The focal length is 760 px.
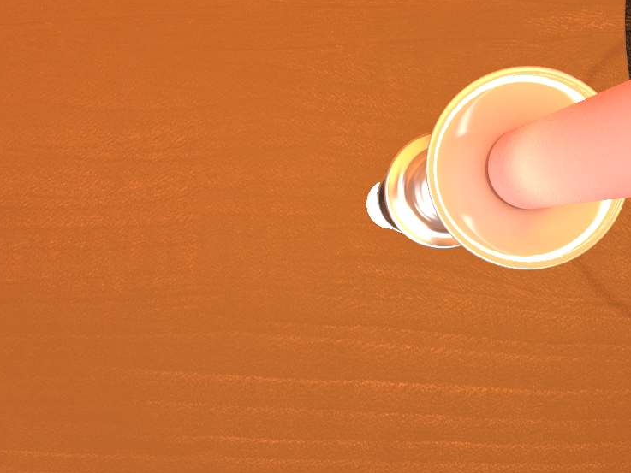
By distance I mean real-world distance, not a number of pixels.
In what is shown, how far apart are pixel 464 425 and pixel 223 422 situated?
0.09m

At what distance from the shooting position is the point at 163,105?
0.93 ft

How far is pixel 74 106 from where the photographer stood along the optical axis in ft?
0.93

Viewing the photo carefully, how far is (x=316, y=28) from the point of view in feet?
0.92

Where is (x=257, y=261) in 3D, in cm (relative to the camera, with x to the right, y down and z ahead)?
(-2, 1, 28)

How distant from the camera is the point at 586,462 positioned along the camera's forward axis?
28 cm

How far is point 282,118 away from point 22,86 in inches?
3.8

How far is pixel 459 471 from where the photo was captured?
28 cm

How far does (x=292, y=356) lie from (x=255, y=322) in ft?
0.06

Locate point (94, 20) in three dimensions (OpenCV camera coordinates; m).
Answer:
(-0.08, -0.08, 0.28)

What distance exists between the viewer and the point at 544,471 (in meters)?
0.28

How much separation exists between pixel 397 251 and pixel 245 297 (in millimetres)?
59

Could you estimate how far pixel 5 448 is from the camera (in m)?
0.29

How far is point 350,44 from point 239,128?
5 centimetres

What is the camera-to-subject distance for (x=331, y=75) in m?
0.28

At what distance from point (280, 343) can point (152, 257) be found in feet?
0.19

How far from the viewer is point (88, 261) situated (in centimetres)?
29

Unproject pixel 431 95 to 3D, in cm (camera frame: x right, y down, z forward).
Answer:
(4, -5, 28)
